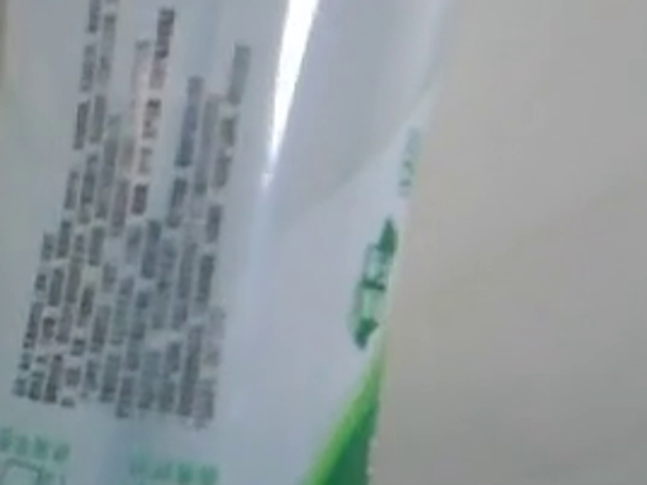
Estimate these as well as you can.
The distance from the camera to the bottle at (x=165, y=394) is 129 millimeters.
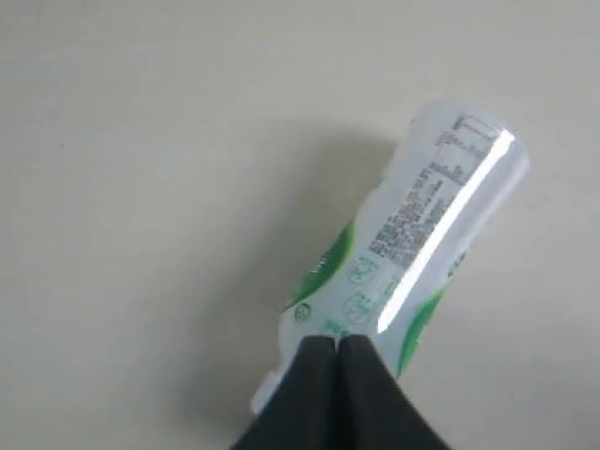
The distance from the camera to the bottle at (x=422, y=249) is 267 millimeters.
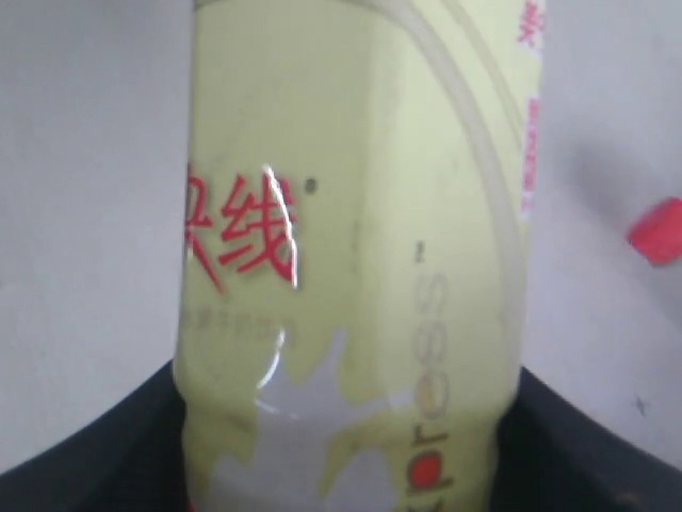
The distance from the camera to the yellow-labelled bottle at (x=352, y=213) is 70 millimeters.
